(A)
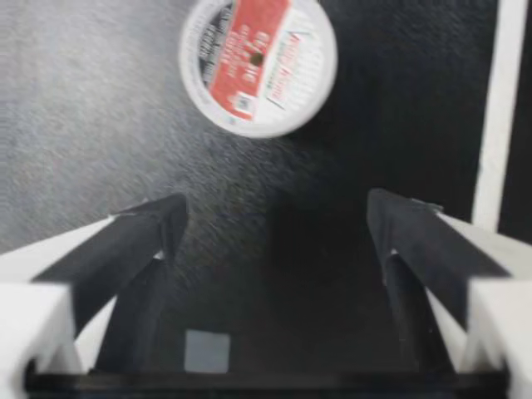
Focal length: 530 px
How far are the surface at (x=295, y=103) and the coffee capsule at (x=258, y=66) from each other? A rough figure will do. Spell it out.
seventeen millimetres
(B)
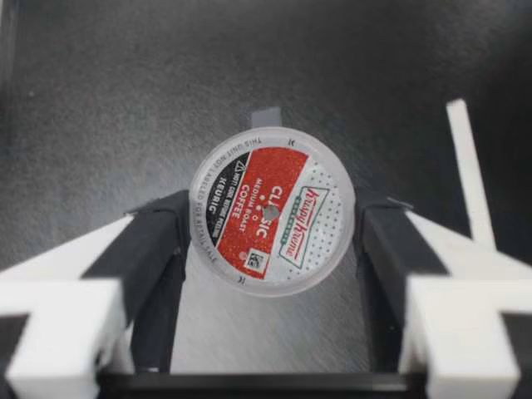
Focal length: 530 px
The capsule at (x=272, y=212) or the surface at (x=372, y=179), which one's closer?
the capsule at (x=272, y=212)
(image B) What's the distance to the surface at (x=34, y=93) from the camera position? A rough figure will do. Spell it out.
three hundred eighty-three millimetres
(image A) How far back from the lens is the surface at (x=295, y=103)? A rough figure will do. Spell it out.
one hundred seventy-one millimetres
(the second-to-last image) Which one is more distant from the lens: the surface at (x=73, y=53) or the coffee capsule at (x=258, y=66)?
the surface at (x=73, y=53)
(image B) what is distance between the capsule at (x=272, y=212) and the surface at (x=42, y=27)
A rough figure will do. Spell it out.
three hundred fifty-four millimetres
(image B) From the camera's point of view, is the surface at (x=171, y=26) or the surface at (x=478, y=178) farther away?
the surface at (x=171, y=26)
